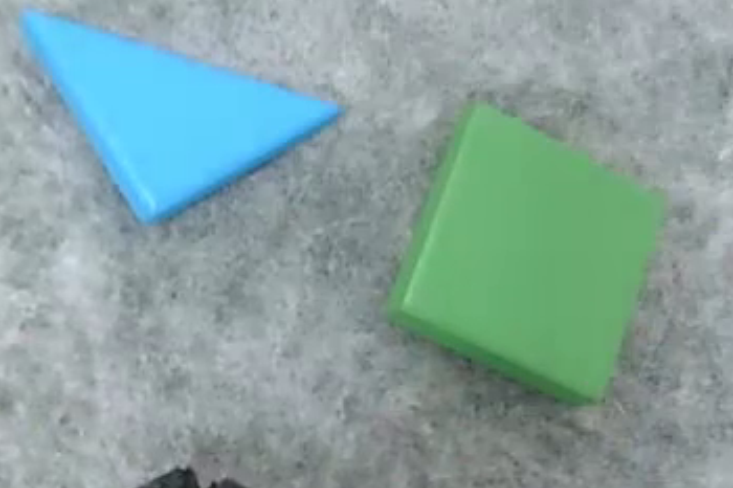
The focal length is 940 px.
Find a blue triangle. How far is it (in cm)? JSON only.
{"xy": [176, 126], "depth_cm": 13.6}
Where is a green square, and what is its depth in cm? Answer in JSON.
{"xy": [520, 277], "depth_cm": 14.2}
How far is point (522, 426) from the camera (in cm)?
15.0
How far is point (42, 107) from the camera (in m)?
0.141
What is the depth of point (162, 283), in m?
0.141
